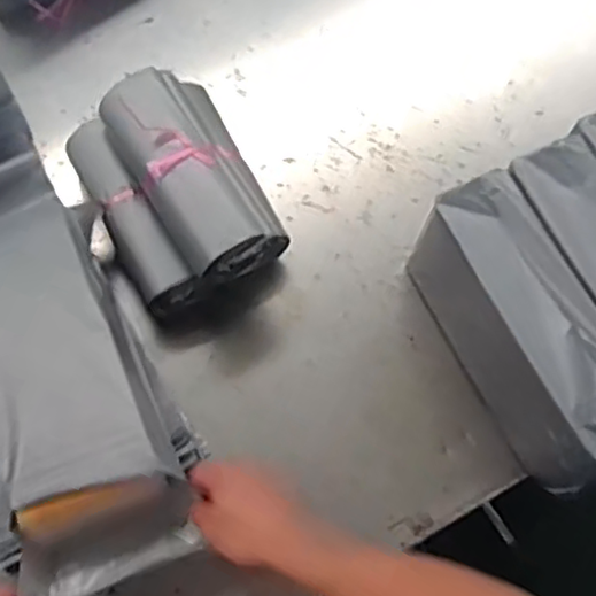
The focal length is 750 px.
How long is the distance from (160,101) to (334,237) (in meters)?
0.26

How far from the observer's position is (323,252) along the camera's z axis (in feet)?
2.93

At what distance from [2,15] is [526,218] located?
716mm

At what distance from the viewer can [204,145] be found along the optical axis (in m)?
0.79

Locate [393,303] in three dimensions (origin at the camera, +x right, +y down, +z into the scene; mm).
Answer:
(106, 8, 866)

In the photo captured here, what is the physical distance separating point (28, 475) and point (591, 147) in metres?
0.64

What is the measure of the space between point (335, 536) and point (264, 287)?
361 millimetres

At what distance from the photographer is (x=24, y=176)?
0.83 m

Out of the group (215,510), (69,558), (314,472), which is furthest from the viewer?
(314,472)

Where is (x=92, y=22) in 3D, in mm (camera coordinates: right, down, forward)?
(-289, -385, 1039)

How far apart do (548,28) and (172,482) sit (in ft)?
2.65

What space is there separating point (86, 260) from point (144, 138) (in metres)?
0.14

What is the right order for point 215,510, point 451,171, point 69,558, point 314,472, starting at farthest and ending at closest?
1. point 451,171
2. point 314,472
3. point 69,558
4. point 215,510

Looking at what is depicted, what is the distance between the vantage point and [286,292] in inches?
34.45

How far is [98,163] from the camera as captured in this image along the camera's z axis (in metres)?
0.85

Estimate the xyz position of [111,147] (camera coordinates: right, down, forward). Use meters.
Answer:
(-0.211, -0.169, 0.832)

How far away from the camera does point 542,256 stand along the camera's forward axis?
0.76m

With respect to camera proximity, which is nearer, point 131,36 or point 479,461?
point 479,461

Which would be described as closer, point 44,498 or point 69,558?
point 44,498

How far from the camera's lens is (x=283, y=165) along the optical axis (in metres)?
0.93

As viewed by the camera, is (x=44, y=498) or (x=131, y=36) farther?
(x=131, y=36)

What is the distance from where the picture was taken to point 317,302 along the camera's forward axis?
86.8cm

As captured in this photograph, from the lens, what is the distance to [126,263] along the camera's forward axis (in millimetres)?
832
